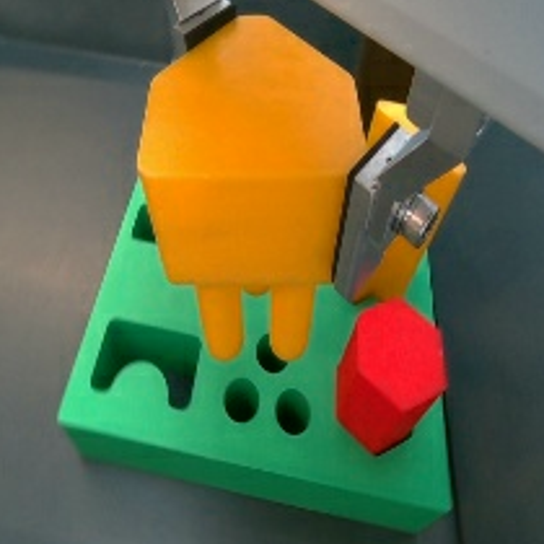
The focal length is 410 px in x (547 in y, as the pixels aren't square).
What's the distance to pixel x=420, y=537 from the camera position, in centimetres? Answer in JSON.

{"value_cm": 26.9}

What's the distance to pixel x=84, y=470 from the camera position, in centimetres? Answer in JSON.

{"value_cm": 26.5}

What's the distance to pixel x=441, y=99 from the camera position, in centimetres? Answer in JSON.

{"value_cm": 8.5}

